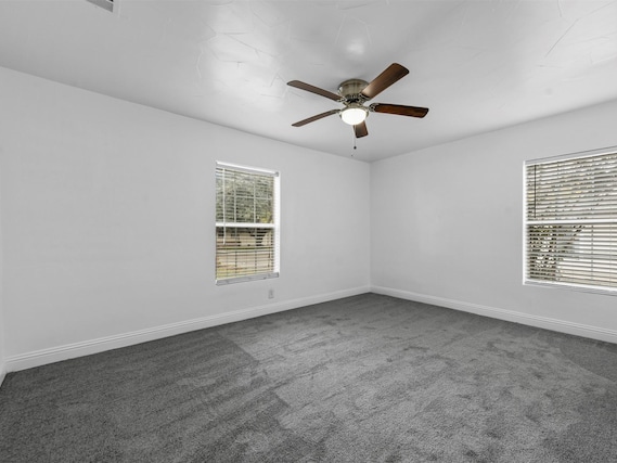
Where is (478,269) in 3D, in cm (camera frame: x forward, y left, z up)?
(412, -244, -54)

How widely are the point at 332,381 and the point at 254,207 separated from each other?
264cm

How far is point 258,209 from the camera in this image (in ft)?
14.2

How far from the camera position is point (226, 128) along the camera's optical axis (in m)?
3.92

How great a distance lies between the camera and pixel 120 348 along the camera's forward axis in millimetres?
3129

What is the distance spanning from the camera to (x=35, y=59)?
2.50 metres

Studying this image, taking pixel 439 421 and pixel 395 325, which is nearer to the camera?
pixel 439 421

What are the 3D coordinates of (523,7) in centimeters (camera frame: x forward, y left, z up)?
(174, -131, 137)

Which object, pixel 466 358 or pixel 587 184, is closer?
pixel 466 358

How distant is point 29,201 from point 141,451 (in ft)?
7.83

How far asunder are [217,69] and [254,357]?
2.59 metres

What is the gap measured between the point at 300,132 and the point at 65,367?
138 inches

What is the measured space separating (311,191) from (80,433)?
3.83m

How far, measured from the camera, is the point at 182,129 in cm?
358

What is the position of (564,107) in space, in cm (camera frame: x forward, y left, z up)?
(315, -285, 137)

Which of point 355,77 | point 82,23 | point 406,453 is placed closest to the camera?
point 406,453

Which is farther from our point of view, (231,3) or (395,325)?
(395,325)

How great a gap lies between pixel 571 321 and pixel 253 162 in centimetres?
441

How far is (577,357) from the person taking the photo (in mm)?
2675

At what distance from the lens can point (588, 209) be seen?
320cm

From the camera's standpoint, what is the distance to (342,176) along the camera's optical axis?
530cm

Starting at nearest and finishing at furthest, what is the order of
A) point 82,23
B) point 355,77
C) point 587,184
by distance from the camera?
point 82,23
point 355,77
point 587,184

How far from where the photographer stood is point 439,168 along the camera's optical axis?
15.1 feet
